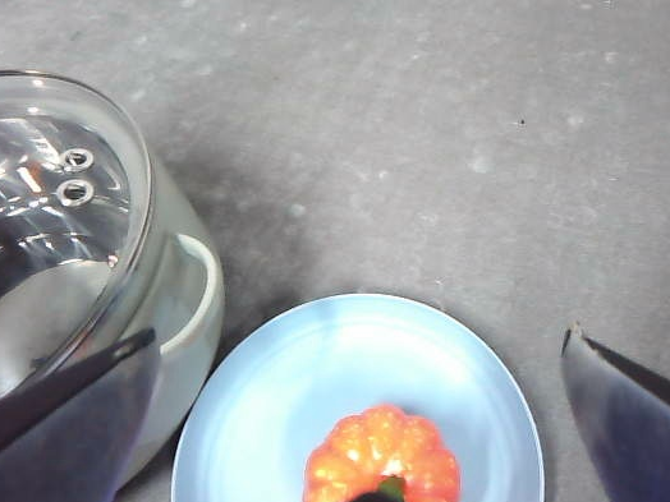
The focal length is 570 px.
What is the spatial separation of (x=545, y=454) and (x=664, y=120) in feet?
0.911

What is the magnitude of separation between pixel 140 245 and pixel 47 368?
6.3cm

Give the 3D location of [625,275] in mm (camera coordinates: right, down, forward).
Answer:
(191, 16, 372)

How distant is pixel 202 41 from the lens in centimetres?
56.6

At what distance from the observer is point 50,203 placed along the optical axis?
39.0 centimetres

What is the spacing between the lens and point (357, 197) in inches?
17.26

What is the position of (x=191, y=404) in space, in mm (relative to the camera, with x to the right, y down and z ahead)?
(-82, 88, 340)

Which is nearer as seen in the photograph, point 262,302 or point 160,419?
point 160,419

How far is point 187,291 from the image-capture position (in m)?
0.299

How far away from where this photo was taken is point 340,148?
466 mm

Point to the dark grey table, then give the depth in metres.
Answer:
[480, 120], 0.461 metres

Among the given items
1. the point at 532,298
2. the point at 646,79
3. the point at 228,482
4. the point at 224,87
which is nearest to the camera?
the point at 228,482

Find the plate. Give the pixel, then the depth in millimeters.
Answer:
(329,376), 364 millimeters

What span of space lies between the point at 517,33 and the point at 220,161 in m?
0.288

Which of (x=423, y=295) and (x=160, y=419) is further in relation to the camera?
(x=423, y=295)

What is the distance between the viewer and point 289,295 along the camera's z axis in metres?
0.401

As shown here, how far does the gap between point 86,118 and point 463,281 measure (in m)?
0.254

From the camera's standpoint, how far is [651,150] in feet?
1.381

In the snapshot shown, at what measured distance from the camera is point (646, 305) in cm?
35.9
